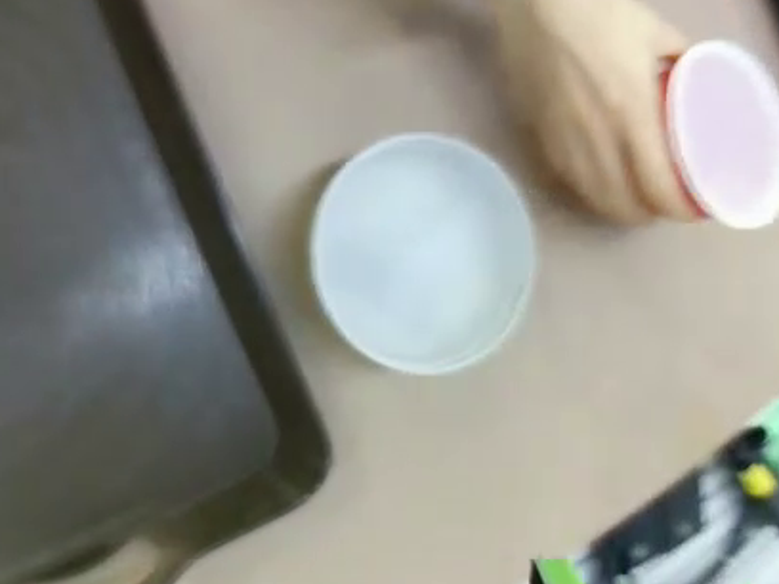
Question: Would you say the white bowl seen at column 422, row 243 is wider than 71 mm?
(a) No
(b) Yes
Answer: b

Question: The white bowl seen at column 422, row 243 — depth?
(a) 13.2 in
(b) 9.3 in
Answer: a

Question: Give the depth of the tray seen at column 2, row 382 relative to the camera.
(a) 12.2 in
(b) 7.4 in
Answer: a

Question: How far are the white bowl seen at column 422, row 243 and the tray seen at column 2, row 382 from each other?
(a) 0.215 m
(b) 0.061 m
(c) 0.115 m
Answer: a

